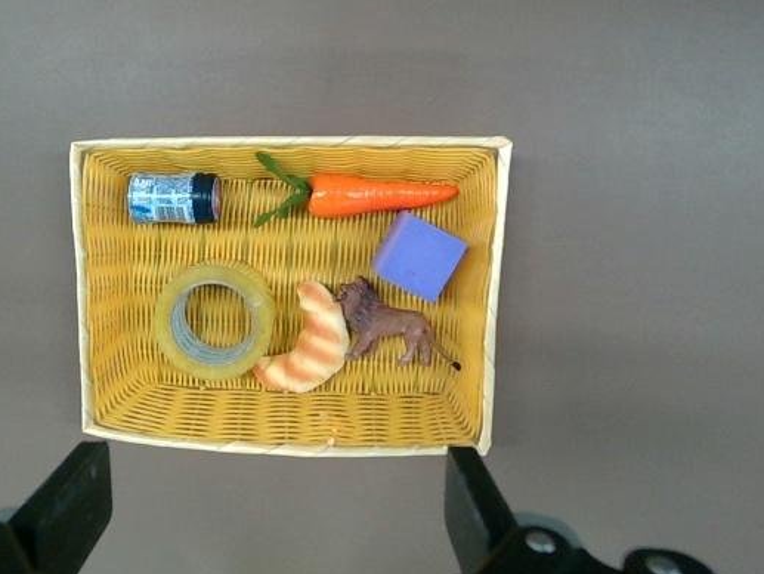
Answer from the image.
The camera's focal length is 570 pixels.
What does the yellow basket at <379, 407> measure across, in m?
0.377 metres
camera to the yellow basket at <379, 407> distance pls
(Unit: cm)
57.1 centimetres
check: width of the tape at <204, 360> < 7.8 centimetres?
no
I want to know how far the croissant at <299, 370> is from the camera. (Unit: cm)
55.6 centimetres
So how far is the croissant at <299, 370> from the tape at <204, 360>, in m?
0.092 metres
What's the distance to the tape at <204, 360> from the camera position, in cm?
55.2 centimetres
